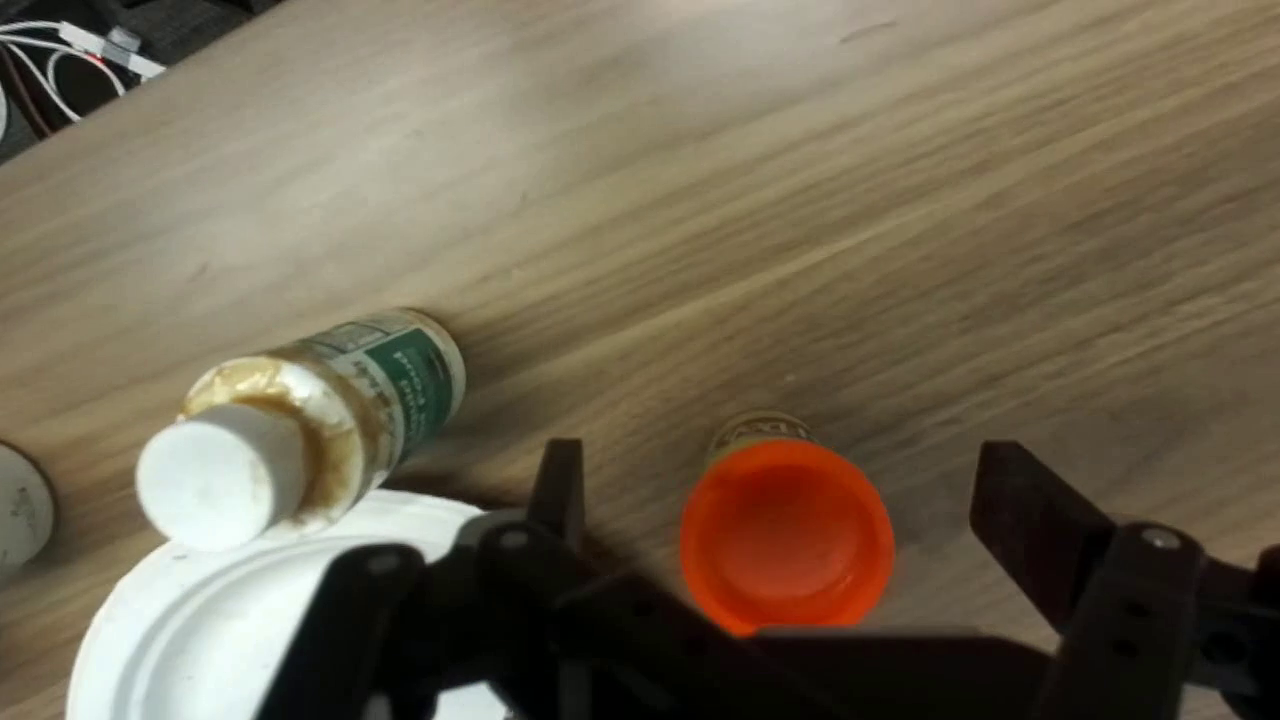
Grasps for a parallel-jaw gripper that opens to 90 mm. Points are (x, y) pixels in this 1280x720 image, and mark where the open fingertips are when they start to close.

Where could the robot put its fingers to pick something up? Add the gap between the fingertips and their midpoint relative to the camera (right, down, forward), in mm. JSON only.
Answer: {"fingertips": [[217, 309], [384, 544]], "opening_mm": 64, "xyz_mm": [-76, 15, 165]}

